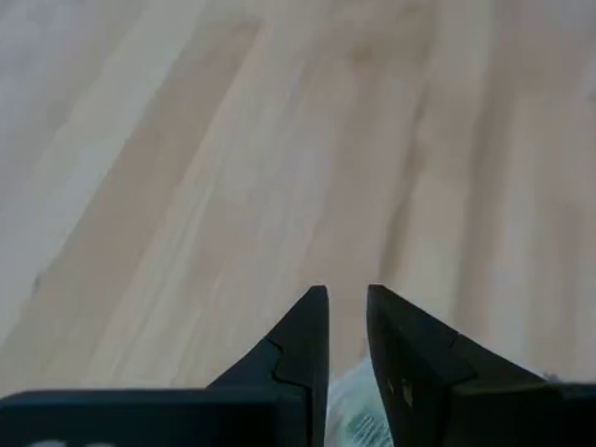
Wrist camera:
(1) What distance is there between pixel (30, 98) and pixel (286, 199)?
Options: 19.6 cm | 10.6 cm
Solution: 19.6 cm
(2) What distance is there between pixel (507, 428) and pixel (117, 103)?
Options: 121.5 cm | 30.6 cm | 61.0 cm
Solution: 30.6 cm
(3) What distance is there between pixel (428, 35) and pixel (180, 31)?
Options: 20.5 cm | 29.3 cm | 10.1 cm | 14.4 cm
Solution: 20.5 cm
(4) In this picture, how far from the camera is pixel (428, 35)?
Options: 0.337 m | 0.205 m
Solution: 0.337 m
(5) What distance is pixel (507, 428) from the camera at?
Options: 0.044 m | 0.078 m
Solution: 0.044 m
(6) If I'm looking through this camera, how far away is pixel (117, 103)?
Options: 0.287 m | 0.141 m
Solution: 0.287 m
